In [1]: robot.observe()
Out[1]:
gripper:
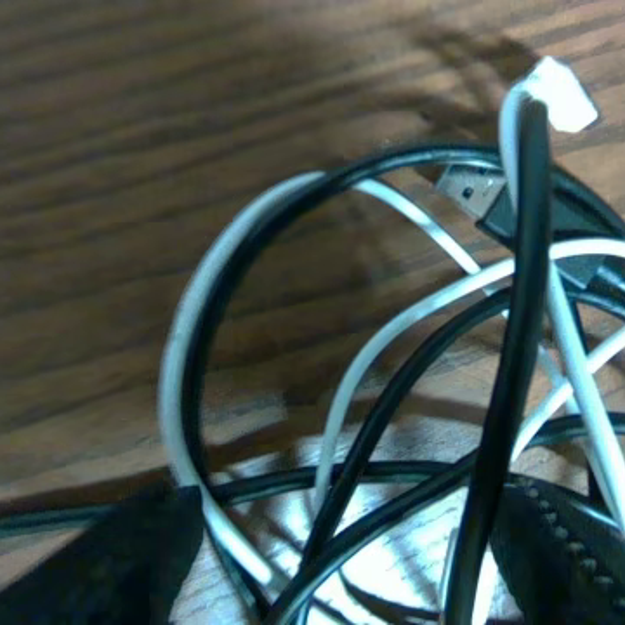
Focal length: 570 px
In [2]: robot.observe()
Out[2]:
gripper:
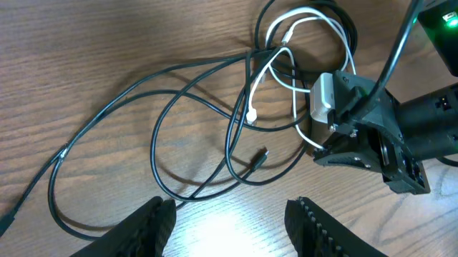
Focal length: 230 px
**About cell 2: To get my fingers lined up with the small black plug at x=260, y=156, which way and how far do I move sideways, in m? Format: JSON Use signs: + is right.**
{"right_m": 0.037}

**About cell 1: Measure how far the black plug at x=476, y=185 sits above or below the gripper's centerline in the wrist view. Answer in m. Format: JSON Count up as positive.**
{"up_m": 0.042}

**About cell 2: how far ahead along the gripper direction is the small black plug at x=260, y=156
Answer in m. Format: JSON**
{"result_m": 0.178}

